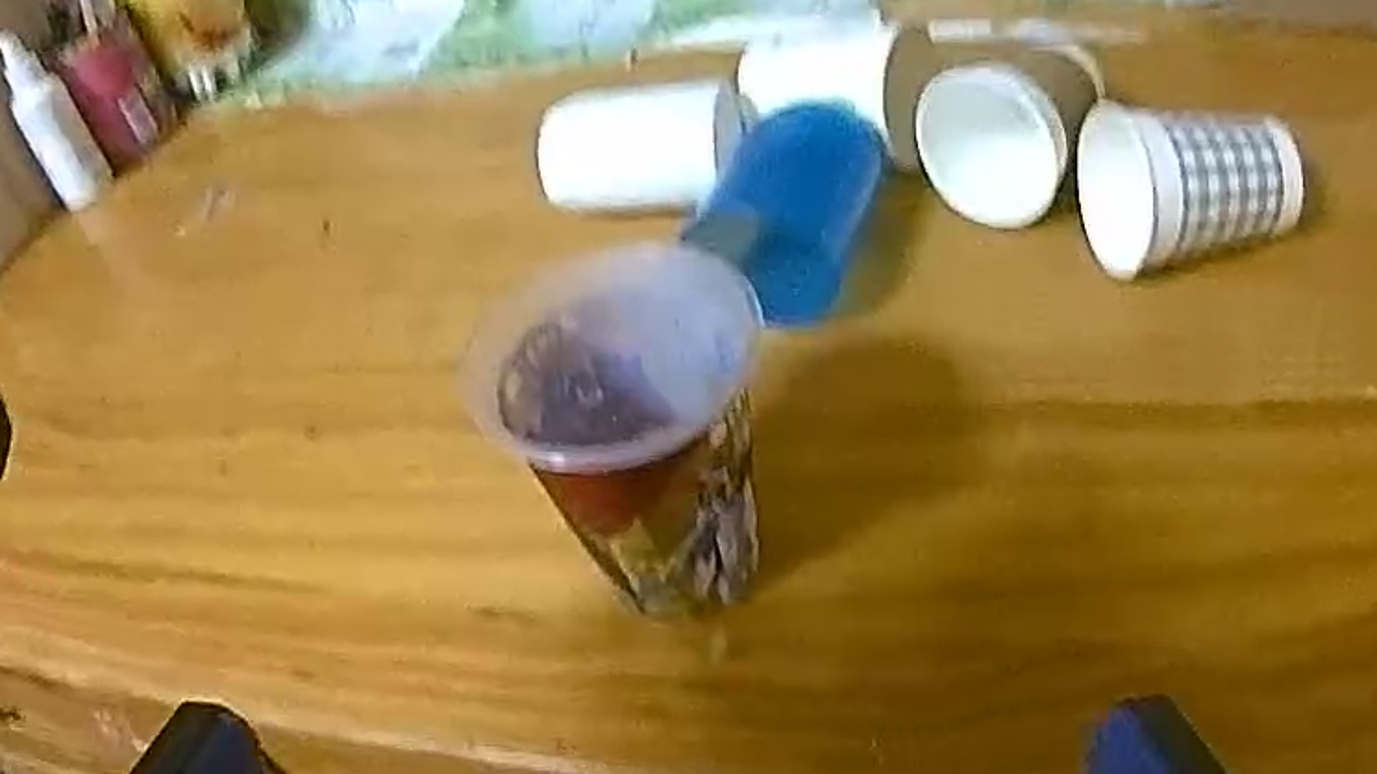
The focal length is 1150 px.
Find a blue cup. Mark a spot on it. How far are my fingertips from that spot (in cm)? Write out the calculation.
Where the fingertips would meet: at (689, 712), depth: about 12.9 cm
Blue cup: at (793, 212), depth: about 45.5 cm
Ahead = object depth - fingertip depth = 45.5 - 12.9 = 32.6 cm
Right of the fingertips: about 4.4 cm
Down from the fingertips: about -11.1 cm
Straight-line distance = sqrt(ahead^2 + right^2 + down^2) = sqrt(32.6^2 + 4.4^2 + (-11.1)^2) = 34.7 cm
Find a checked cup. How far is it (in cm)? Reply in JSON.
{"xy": [1189, 186], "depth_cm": 42.3}
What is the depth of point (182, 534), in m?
0.477
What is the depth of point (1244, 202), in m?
0.430
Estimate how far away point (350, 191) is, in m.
0.643
